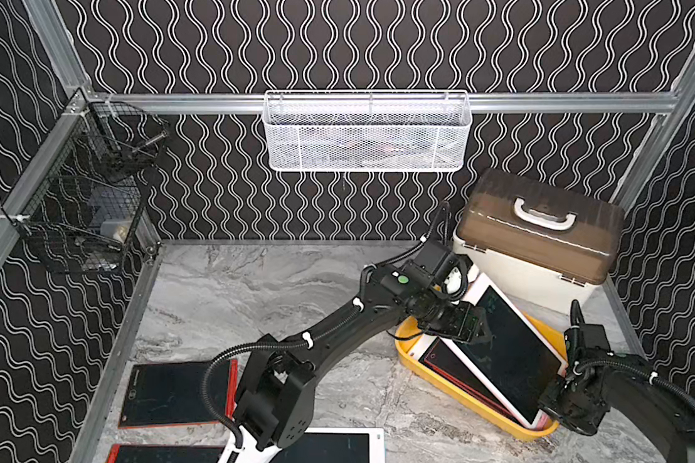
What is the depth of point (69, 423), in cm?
92.7
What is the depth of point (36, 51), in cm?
82.2
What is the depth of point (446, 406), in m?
0.948
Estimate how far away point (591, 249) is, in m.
0.928
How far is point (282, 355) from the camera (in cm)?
59.4
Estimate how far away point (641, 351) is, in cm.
108.5
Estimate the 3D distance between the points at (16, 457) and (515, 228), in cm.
99.2
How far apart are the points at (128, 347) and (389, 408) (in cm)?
59.2
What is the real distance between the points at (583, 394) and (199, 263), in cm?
90.4
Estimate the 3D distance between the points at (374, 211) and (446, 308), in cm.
48.2
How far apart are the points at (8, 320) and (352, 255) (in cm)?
73.7
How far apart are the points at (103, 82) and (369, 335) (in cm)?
76.1
